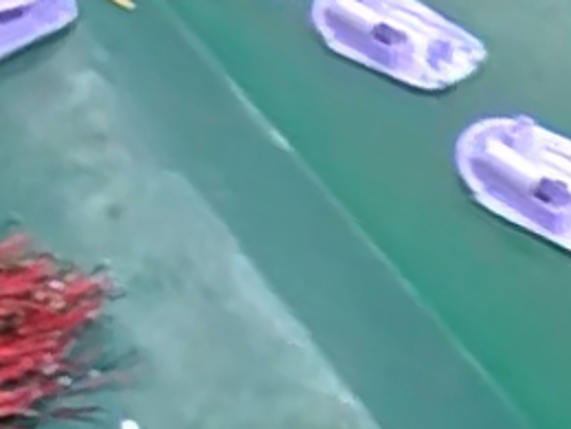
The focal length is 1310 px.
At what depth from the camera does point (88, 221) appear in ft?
1.96

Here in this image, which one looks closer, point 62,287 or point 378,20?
point 62,287

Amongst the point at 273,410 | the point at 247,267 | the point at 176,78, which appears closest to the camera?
the point at 273,410

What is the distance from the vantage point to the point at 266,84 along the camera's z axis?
0.68 m

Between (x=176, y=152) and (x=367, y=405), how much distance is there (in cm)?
17.7

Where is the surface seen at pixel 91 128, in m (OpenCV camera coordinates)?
(-0.097, -0.043, 0.651)

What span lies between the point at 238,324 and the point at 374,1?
22.9cm

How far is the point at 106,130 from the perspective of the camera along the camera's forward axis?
65.1cm

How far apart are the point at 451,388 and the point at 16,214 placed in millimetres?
208

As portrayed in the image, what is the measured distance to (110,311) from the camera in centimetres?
53.8

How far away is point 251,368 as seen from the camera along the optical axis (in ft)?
1.75

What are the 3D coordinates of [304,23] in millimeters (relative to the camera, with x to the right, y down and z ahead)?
(10, -103, 702)

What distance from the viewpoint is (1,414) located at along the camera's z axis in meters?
0.51

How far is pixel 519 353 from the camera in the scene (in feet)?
1.83

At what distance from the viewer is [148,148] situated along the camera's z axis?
2.103 ft

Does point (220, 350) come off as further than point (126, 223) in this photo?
No

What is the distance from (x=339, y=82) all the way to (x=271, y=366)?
19.2 cm

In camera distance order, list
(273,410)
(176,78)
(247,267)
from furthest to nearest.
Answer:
(176,78) → (247,267) → (273,410)

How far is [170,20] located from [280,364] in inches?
9.58

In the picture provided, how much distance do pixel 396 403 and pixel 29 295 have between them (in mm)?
155

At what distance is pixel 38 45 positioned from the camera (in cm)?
68.2

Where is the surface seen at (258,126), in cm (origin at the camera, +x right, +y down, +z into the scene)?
(-1.3, -4.3, 63.9)
